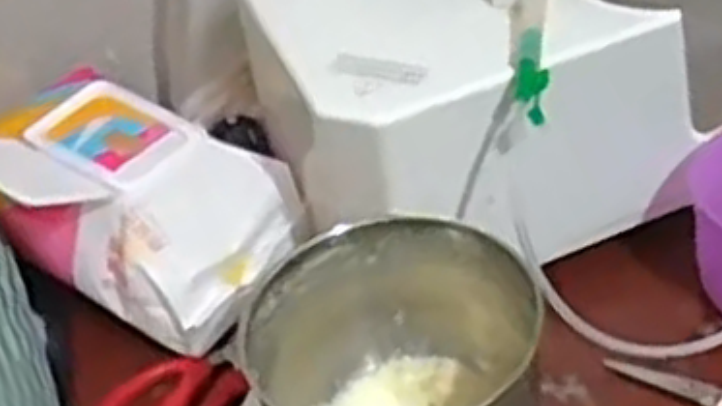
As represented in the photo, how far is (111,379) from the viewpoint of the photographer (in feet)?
2.457

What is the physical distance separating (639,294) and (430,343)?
0.414 feet

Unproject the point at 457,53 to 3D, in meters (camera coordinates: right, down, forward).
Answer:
(0.049, -0.077, 0.640)

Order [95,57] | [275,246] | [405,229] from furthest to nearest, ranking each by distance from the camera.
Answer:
[95,57]
[275,246]
[405,229]

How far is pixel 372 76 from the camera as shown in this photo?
62.9 centimetres

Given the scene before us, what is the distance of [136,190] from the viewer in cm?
70.0

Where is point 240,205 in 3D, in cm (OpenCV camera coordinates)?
(-6.5, 0.1, 70.6)

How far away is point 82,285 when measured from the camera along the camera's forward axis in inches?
28.51

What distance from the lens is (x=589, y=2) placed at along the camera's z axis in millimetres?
646

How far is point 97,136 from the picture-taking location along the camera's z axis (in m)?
0.735

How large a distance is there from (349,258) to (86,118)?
195 millimetres

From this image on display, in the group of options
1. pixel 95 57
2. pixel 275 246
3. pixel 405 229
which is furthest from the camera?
pixel 95 57

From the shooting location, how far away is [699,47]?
68.8cm

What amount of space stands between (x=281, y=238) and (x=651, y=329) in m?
0.214

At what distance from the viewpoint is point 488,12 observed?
25.87 inches

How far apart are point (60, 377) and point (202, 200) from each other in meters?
0.134

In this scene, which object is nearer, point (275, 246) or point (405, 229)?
point (405, 229)

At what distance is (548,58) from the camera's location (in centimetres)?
62.3

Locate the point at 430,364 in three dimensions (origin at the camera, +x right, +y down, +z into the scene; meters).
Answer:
(0.038, 0.087, 0.686)

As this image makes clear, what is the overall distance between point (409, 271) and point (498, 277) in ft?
0.180

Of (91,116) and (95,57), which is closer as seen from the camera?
(91,116)

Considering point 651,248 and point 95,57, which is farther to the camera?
point 95,57

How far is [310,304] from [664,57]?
8.95 inches
